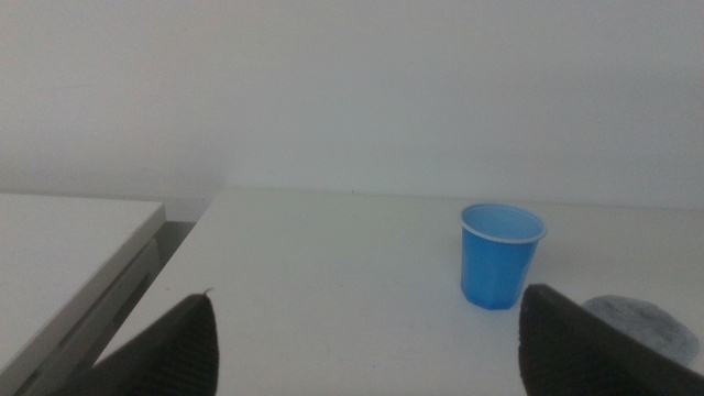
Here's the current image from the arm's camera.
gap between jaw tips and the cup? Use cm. 31.4 cm
